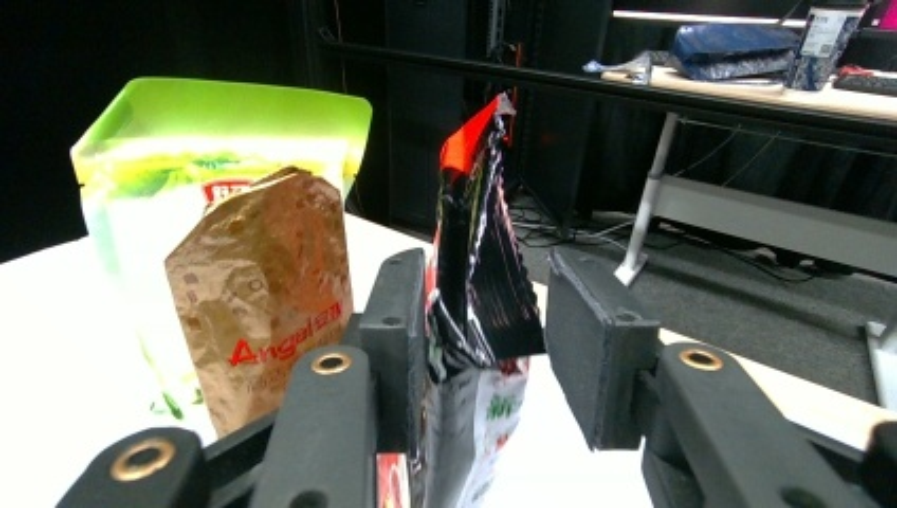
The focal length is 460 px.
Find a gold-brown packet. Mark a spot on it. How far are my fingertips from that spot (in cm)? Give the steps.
Where the fingertips would meet: pixel (483, 281), depth ≈ 11.2 cm
Gold-brown packet: pixel (257, 267), depth ≈ 19.4 cm
Ahead = object depth - fingertip depth = 19.4 - 11.2 = 8.2 cm
Right of the fingertips ≈ -8.9 cm
Down from the fingertips ≈ -0.1 cm
Straight-line distance = sqrt(ahead^2 + right^2 + down^2) = sqrt(8.2^2 + (-8.9)^2 + (-0.1)^2) = 12.1 cm
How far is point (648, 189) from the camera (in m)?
1.508
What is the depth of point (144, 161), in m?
0.243
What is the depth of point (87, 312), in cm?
38.9
